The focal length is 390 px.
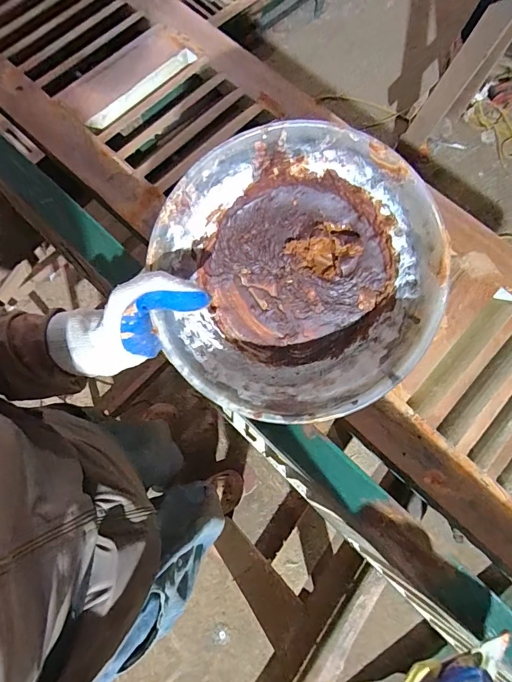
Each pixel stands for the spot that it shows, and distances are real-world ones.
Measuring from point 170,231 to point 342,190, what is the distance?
0.470 feet

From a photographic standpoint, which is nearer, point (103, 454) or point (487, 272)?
point (103, 454)

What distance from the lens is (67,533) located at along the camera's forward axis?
29.1cm

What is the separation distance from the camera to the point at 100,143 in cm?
55.8

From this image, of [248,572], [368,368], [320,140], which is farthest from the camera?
[248,572]

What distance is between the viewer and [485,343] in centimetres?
49.1

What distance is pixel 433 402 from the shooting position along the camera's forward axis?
0.473 metres

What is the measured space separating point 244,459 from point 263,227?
107.8cm

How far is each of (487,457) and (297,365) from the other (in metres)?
0.272

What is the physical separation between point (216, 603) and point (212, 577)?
0.074 meters

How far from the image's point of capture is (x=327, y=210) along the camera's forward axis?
33.6 cm

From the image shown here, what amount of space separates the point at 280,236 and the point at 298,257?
25 millimetres

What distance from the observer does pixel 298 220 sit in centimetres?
33.6

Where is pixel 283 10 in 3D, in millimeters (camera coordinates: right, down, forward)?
(132, -1559, 1843)

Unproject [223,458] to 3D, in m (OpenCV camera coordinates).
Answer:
(-0.110, 0.392, 1.303)

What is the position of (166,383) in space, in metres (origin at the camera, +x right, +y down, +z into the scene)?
(-0.305, 0.147, 1.335)

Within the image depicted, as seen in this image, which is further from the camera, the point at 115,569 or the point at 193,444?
the point at 193,444

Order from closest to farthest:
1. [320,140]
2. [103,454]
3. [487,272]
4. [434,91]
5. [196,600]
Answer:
[320,140], [103,454], [487,272], [196,600], [434,91]

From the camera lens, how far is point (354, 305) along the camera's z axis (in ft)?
1.134

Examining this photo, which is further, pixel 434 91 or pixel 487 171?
pixel 487 171

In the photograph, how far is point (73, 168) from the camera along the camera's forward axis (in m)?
0.533

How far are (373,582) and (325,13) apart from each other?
237.7 centimetres

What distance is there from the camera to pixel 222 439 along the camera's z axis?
4.309 ft
